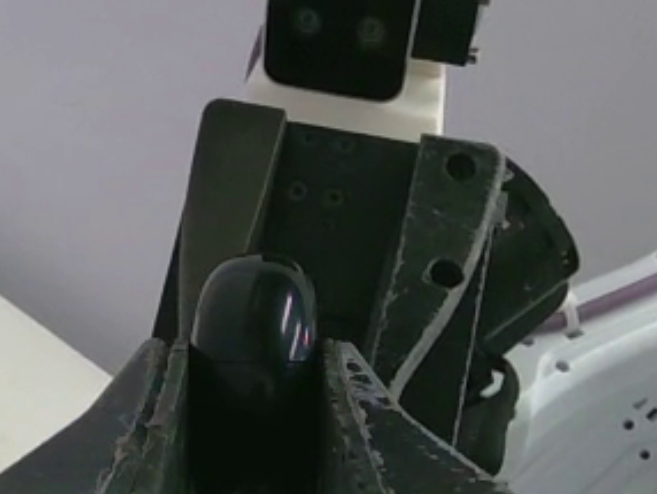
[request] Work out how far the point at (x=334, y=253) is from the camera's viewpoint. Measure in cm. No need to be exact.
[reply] 23
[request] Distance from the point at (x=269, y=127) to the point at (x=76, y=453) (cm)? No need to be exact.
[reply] 15
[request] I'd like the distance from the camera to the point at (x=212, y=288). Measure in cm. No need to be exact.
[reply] 14
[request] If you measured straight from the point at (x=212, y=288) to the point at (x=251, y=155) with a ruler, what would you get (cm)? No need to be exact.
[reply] 9
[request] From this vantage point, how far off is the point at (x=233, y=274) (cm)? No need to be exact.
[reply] 15
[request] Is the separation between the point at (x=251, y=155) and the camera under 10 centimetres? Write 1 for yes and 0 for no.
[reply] 0
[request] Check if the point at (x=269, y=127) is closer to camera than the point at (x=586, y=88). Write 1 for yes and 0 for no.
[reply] 1
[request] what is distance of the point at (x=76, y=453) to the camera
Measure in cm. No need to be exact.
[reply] 9
